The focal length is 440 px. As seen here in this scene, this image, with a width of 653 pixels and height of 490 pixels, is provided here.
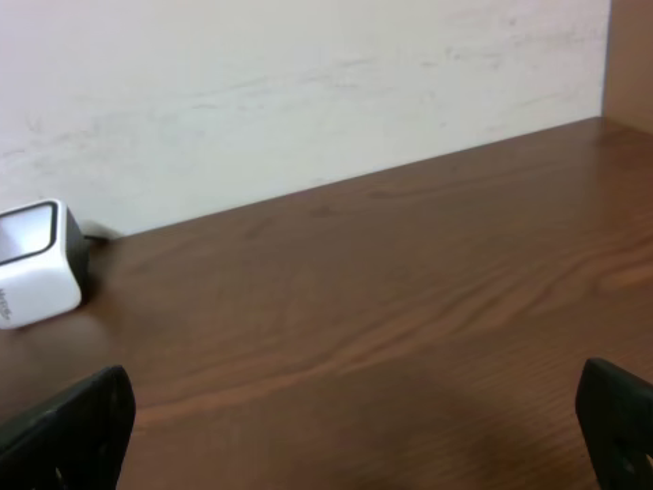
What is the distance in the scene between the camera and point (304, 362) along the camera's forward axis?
1.136ft

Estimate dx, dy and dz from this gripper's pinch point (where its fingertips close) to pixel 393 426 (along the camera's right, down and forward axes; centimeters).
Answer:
(3.9, 8.2, 18.6)

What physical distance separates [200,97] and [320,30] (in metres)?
0.167

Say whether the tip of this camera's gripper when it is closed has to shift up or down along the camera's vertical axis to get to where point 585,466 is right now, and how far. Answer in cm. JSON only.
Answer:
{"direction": "down", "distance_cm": 8.7}

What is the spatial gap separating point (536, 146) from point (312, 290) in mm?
415

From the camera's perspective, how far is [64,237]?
472mm

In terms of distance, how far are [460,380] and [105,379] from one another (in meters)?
0.261

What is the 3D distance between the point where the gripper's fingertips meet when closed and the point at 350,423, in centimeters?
21.2

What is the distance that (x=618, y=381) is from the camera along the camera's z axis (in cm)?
7.9

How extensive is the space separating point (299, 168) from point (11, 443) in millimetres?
562

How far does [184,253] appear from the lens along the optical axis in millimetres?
540

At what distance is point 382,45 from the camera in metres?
0.559

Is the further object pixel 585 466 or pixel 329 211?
pixel 329 211

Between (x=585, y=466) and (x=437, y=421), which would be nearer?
(x=585, y=466)

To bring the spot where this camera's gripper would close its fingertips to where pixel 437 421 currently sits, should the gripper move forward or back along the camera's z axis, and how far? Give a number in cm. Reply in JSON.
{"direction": "forward", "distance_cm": 18.3}

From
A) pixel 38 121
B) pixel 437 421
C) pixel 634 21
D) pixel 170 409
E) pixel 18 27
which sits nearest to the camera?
pixel 437 421

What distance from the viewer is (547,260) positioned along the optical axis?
394 mm

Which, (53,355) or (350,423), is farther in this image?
(53,355)

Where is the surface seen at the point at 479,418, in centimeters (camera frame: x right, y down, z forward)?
(9.7, 10.9, 27.3)

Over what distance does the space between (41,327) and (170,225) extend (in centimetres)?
20.5

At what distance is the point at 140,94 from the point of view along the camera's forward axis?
528 millimetres

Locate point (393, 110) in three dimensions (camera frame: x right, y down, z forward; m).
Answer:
(0.093, -0.185, 0.603)

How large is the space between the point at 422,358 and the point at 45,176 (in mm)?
499

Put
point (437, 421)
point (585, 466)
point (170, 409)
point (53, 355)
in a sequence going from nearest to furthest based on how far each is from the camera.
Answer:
point (585, 466)
point (437, 421)
point (170, 409)
point (53, 355)

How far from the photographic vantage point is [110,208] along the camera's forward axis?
23.04 inches

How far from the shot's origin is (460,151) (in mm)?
653

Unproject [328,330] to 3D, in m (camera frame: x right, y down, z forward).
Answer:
(0.002, 0.072, 0.373)
